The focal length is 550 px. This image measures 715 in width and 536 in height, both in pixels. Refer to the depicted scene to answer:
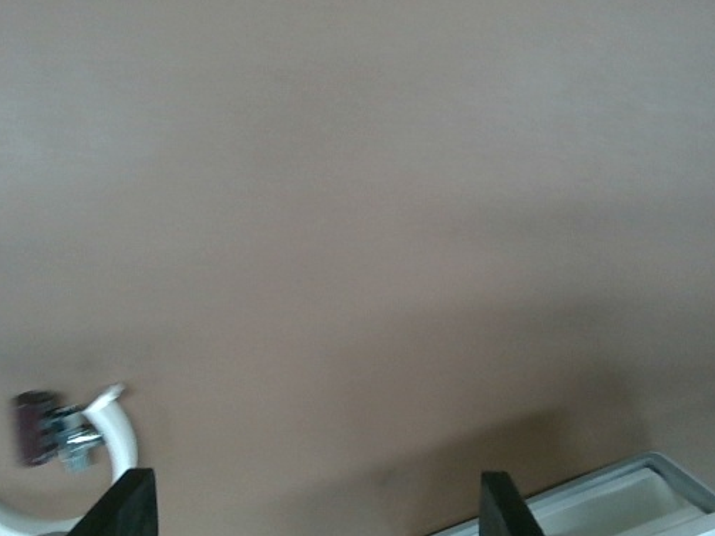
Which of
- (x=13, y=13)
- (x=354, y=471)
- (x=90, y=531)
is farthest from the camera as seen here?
(x=354, y=471)

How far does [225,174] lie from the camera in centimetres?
46.9

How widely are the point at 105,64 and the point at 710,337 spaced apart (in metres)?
0.605

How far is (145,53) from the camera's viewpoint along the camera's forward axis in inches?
17.53

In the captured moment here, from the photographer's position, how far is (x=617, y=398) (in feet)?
1.787

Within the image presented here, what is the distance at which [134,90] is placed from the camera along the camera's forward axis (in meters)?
0.450

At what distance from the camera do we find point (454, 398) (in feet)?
1.730

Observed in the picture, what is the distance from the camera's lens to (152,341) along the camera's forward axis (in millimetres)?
489

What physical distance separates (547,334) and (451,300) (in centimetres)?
10.2

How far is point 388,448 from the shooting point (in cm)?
53.1

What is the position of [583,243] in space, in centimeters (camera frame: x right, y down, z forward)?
(20.9, -2.2, 51.1)

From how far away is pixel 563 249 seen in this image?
0.510 metres

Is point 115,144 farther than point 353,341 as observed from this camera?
No

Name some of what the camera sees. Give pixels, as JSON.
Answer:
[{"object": "white ring", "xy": [34, 513]}]

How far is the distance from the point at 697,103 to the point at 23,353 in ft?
2.098

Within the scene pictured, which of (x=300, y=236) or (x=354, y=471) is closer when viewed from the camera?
(x=300, y=236)

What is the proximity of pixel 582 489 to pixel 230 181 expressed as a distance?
0.451 m

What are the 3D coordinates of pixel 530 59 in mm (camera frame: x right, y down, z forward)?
(147, -177, 475)
